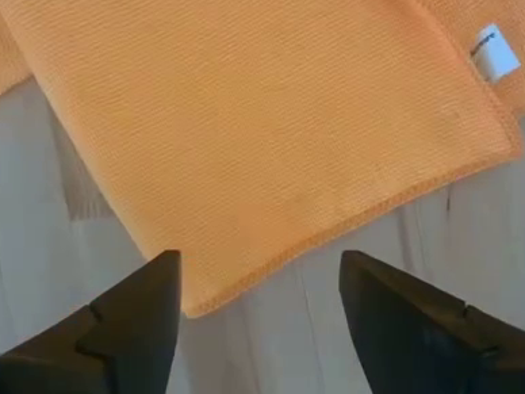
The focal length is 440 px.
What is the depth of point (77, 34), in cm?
19.0
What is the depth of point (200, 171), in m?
0.195
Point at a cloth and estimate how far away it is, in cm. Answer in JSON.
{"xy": [274, 99], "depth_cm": 19.2}
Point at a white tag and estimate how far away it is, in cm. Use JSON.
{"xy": [493, 54], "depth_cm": 18.8}
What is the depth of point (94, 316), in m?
0.070
